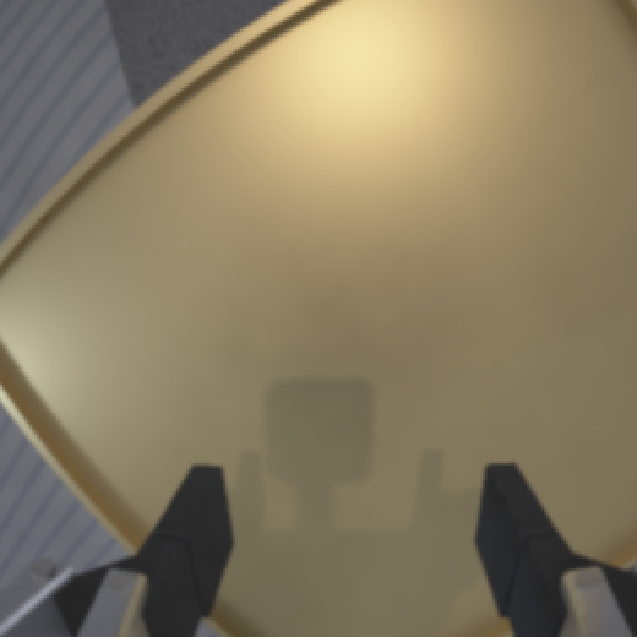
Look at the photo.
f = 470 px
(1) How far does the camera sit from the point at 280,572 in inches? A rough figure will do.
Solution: roughly 7 in
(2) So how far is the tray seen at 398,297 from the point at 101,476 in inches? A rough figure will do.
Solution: roughly 6 in
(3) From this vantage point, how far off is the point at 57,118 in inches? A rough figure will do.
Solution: roughly 6 in
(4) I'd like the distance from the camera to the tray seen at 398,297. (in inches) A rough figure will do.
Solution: roughly 6 in
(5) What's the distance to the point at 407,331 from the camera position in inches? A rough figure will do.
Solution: roughly 6 in
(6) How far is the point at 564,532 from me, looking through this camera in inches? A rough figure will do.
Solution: roughly 7 in
